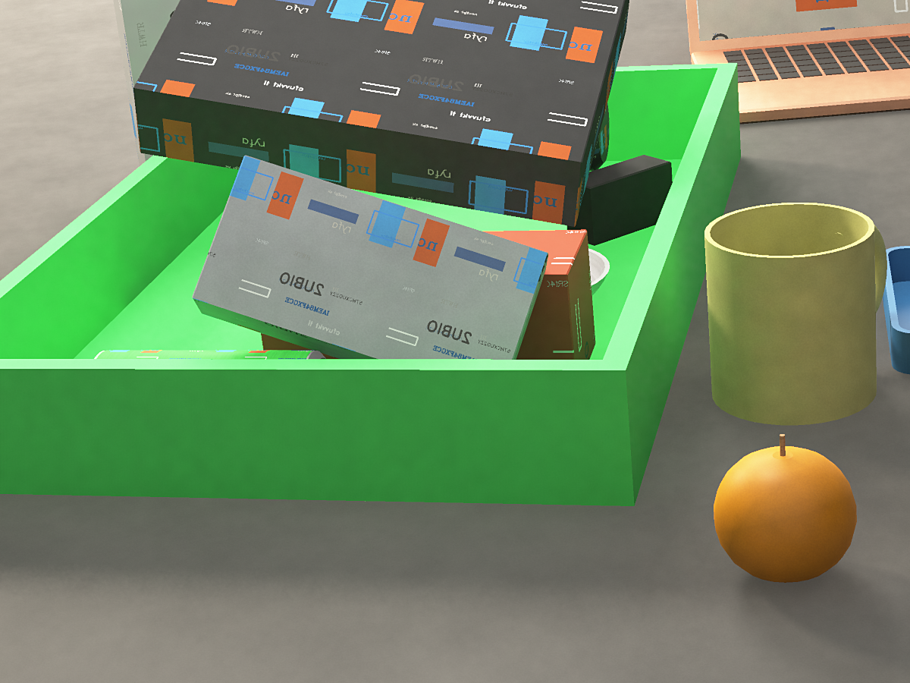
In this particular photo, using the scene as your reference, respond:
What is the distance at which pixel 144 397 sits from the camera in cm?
103.6

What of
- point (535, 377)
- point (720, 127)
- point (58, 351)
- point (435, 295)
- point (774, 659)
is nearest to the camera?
point (774, 659)

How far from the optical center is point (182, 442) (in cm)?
104.1

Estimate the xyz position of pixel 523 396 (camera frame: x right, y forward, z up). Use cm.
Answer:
(3.4, 98.6, -2.8)

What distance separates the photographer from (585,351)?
1152 millimetres

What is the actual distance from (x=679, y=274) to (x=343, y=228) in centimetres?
21.8

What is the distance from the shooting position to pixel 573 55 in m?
1.304

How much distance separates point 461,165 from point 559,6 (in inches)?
6.37

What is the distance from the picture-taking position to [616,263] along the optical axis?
132.4 cm

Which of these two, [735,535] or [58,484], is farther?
[58,484]

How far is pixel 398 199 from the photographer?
1.504 metres

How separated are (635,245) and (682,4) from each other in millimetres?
760

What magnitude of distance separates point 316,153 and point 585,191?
0.197 m

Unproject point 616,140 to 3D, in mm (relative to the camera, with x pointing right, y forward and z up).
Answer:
(127, 1538, 157)

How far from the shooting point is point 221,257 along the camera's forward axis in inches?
42.10

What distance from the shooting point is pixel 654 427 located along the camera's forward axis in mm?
1065

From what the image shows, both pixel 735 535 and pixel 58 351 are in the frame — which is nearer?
pixel 735 535
